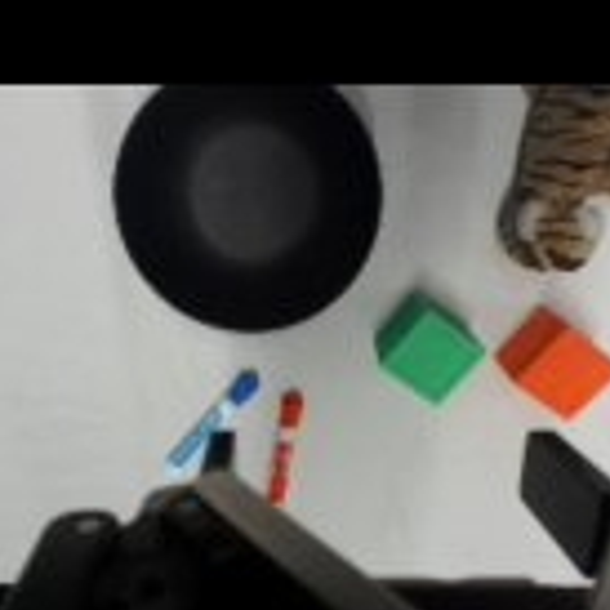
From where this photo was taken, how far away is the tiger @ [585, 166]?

13.8 inches

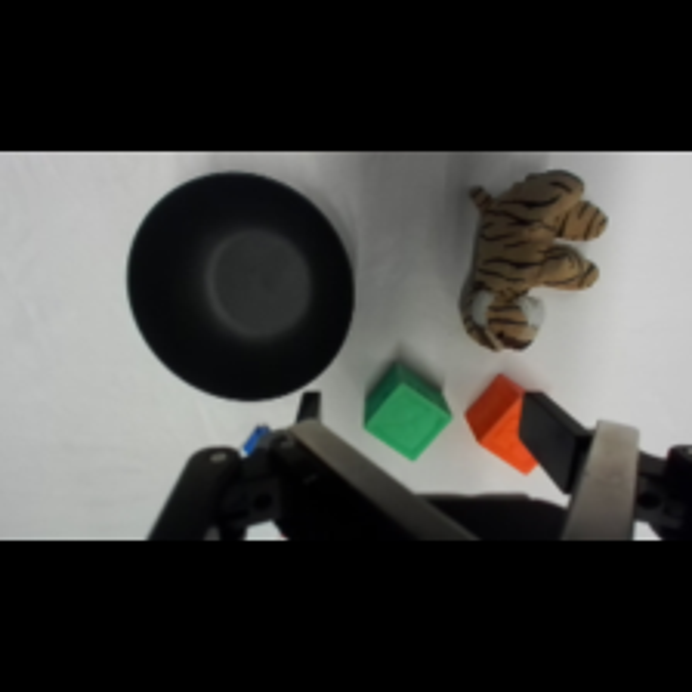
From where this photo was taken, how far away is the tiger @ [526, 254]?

10.3 inches

